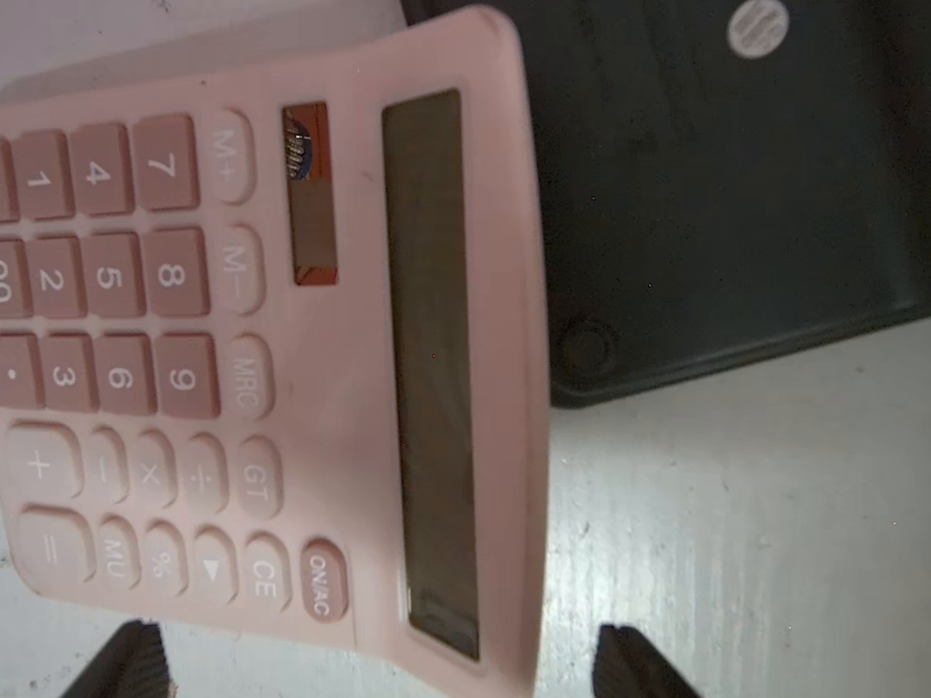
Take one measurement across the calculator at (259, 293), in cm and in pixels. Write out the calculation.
Physical size ≈ 11.1 cm
Edges: (230, 72), (305, 641)
Size in the image = √((305 - 230)² + (641 - 72)²) = 574 px
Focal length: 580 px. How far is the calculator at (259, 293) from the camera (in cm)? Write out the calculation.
Distance from the camera = focal length × physical size / size in the image = 580 × 11.1 / 574 = 11.2 cm
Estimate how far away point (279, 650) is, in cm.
16.3
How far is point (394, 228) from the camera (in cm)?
10.1
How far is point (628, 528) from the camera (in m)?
0.142
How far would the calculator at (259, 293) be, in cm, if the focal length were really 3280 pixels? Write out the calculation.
Distance from the camera = focal length × physical size / size in the image = 3280 × 11.1 / 574 = 63.4 cm
